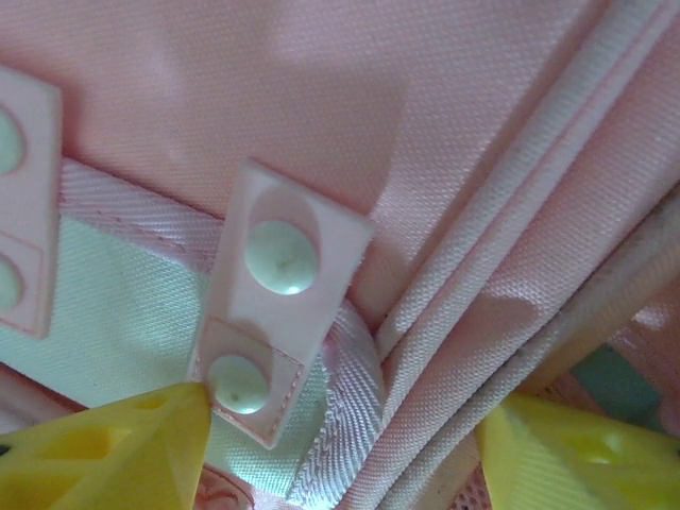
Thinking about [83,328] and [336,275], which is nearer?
[336,275]

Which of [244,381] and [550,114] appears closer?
[550,114]

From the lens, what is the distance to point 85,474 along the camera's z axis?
58 mm

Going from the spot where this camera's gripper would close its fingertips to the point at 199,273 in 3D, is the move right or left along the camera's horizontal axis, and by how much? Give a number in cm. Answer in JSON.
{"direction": "left", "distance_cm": 2.9}

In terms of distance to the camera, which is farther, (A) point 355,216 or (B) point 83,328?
(B) point 83,328

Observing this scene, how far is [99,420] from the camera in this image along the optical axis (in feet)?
0.239

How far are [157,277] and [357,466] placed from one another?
5.6 centimetres

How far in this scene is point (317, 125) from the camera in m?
0.073

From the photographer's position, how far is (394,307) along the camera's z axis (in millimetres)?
79

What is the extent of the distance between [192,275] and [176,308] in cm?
1.0

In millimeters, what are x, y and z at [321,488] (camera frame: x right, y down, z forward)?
(-3, 49, 87)

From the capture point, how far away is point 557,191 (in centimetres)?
6.7

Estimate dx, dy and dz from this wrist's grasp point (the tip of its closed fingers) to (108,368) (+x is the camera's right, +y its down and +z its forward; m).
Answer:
(-0.058, -0.006, 0.008)

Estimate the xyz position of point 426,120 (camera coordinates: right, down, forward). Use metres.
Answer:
(0.014, -0.022, 0.068)

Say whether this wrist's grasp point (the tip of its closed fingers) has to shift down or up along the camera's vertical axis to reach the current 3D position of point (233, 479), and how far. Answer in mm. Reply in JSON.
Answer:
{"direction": "down", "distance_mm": 23}

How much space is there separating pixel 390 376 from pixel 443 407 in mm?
11

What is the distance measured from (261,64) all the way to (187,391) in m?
0.064

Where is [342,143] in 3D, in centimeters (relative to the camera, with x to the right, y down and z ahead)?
(0.1, -1.9, 7.2)

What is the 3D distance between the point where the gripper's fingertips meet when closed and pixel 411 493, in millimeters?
23

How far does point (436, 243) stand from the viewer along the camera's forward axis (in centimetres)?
7.3

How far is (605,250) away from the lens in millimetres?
66

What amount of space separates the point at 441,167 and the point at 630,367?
0.052m

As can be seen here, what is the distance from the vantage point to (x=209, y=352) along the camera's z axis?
0.086m

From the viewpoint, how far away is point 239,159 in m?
0.078

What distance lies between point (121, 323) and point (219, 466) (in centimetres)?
4.1
